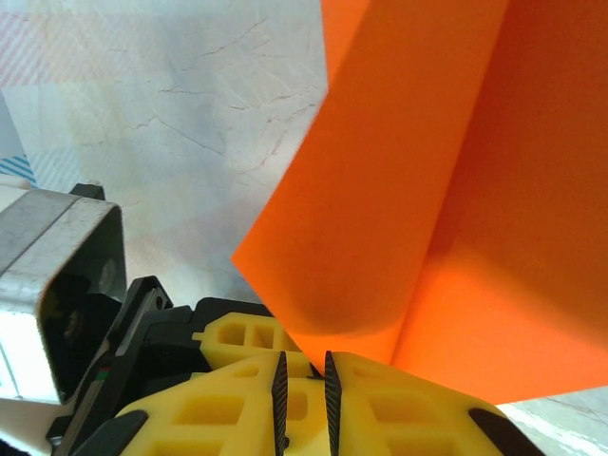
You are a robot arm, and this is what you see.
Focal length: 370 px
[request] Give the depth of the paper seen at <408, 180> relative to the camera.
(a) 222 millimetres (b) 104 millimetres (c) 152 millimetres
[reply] b
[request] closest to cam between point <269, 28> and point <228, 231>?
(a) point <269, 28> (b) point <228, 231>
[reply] a
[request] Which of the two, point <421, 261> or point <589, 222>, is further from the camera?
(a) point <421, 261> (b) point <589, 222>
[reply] a
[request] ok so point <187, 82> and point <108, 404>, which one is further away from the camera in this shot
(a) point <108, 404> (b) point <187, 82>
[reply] b
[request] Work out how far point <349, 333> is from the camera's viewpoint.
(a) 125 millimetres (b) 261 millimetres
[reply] a
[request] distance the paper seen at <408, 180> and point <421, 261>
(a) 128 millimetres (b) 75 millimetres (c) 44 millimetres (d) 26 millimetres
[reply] d
